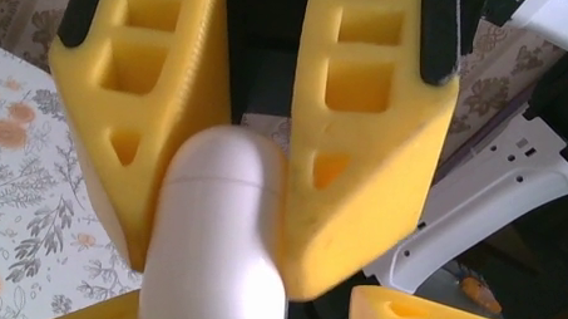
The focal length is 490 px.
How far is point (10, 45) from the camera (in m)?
0.661
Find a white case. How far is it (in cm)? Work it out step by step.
Location: (212, 281)
Edges: (144, 268), (281, 277)
Apparent span = √((281 − 144)² + (277 − 268)²) = 137 px
Physical span ≈ 1.9 cm
Distance = focal length × physical span ÷ apparent span = 490 × 1.9 ÷ 137 = 6.8 cm
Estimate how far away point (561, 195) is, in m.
0.370
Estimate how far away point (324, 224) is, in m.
0.066
